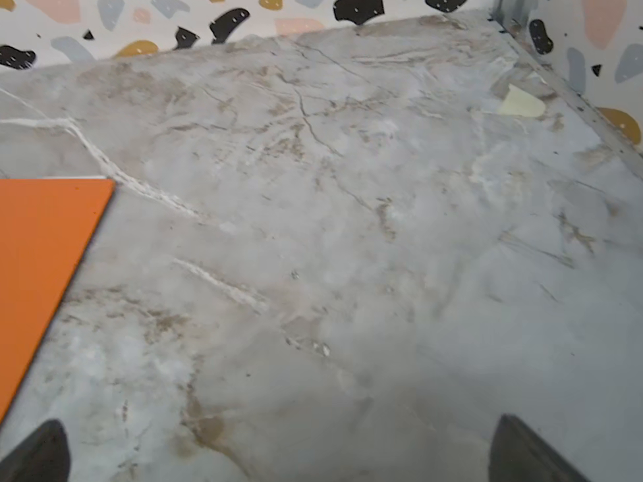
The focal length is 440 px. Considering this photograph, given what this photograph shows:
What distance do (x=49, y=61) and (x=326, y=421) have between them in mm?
489

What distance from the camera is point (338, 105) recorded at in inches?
14.22

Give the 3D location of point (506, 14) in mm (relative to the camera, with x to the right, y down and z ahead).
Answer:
(203, -237, 486)

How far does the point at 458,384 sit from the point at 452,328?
27 mm

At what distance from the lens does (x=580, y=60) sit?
42.8 cm

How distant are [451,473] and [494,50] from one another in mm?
344

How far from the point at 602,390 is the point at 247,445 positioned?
0.512 ft

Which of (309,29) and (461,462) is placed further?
(309,29)

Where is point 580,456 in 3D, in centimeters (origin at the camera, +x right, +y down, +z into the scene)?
(10.1, 7.8, 19.7)

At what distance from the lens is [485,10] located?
0.503m

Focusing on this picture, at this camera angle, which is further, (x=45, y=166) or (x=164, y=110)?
(x=164, y=110)

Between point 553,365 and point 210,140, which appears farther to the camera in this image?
point 210,140

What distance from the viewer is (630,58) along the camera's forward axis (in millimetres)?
374

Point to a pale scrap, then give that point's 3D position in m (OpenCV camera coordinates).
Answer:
(522, 103), at (0.155, -0.102, 0.351)

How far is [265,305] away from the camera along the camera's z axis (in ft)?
0.795

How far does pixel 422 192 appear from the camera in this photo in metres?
0.292

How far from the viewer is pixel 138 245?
0.894 feet

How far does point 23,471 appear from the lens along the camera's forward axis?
0.255 feet
